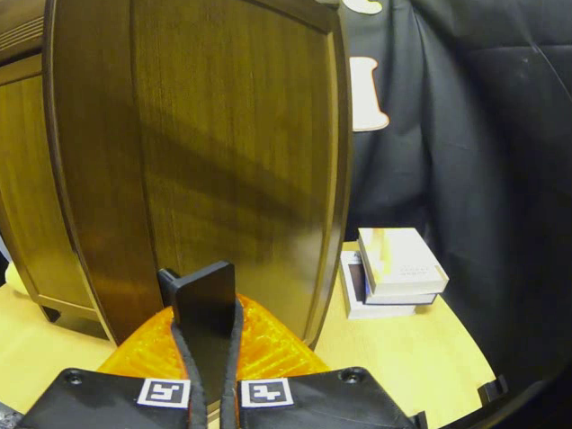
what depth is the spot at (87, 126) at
approximately 7.8 cm
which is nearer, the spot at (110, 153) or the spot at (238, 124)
the spot at (110, 153)
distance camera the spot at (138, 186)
approximately 10.5 cm
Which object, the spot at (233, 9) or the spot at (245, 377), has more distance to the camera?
the spot at (233, 9)
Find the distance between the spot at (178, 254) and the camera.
approximately 13.2 cm
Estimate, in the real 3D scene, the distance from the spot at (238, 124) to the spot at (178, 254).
approximately 8.1 cm
